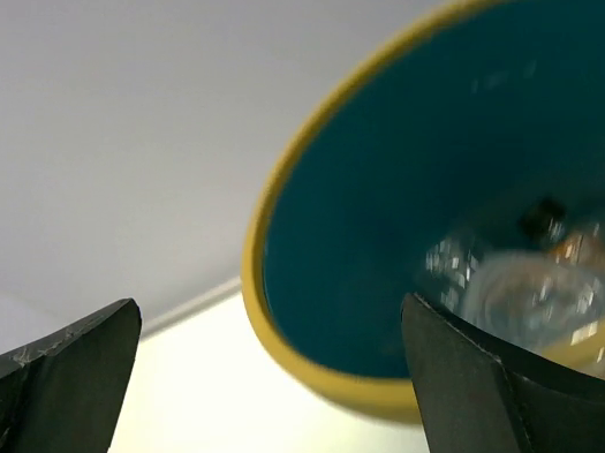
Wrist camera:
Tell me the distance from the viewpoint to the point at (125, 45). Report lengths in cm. 50.9 cm
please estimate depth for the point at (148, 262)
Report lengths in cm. 78.5 cm
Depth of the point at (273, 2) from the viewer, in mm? 468 mm
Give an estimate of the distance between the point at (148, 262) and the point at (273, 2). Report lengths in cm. 49.2 cm
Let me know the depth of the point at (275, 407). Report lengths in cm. 56.3 cm
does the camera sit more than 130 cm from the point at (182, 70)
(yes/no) no
